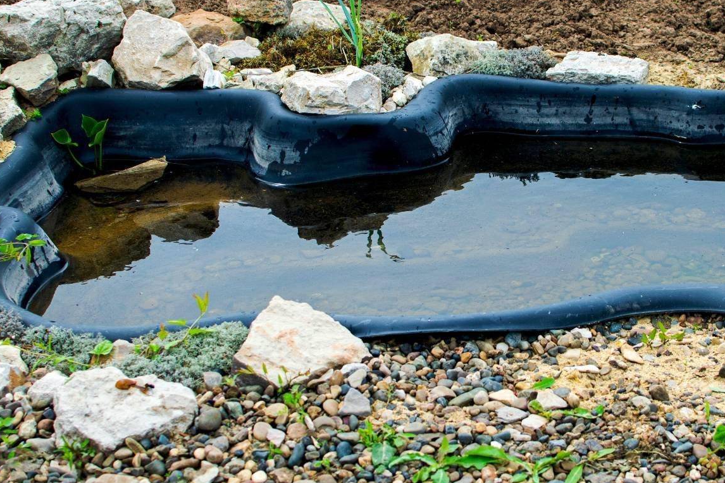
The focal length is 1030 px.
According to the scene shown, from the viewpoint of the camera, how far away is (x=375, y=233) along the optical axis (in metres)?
5.14

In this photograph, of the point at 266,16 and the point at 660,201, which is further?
the point at 266,16

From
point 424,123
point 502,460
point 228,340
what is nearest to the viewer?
point 502,460

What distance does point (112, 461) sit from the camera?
11.0 ft

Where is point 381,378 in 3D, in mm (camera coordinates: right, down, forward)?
(68, 485, 3666)

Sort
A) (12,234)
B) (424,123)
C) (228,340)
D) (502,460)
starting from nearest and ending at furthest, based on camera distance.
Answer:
1. (502,460)
2. (228,340)
3. (12,234)
4. (424,123)

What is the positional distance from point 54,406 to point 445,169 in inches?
108

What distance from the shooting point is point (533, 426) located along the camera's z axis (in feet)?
11.0

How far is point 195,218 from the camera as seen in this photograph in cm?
542

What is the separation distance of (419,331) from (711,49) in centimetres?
314

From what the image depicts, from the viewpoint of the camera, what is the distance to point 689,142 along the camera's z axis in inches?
220

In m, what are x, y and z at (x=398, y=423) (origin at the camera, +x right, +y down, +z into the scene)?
(0.12, 0.60, 3.42)

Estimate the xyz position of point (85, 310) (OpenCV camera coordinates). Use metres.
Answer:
(-1.22, 0.30, 4.68)

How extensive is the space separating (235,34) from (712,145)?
2.89 meters

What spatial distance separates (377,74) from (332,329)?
2.34 m

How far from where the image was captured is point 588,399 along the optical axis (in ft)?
11.4

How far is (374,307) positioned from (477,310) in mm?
454

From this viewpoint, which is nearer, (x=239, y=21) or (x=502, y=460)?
(x=502, y=460)

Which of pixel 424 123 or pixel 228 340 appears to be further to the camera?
pixel 424 123

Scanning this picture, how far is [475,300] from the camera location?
4.47 m

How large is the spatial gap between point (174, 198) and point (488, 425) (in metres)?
2.76

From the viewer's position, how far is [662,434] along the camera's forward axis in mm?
3247

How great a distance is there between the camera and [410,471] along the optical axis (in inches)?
126
